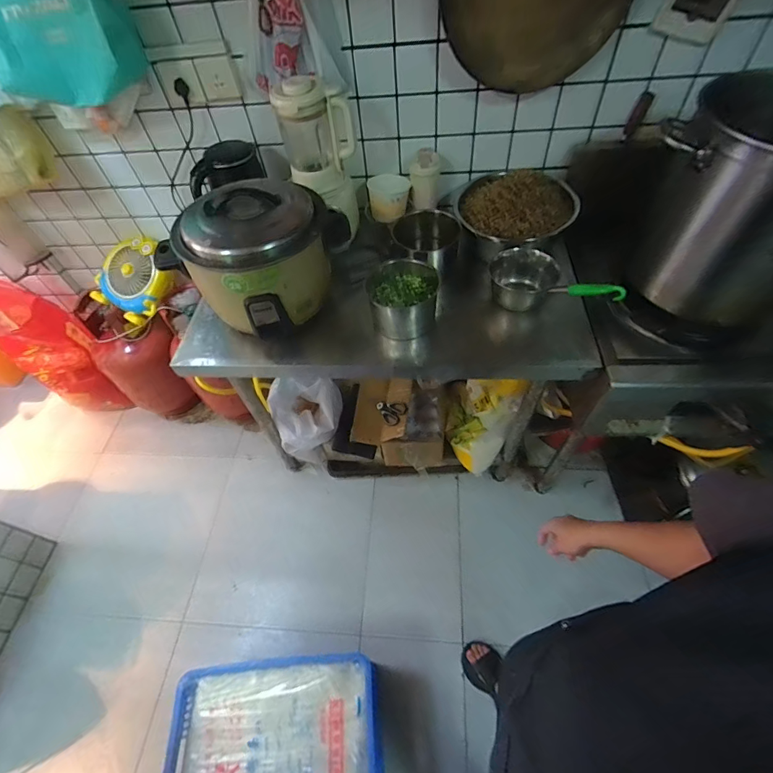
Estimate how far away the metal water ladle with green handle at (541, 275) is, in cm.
90.2
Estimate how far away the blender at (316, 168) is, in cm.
103.5
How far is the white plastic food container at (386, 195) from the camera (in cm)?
115.4
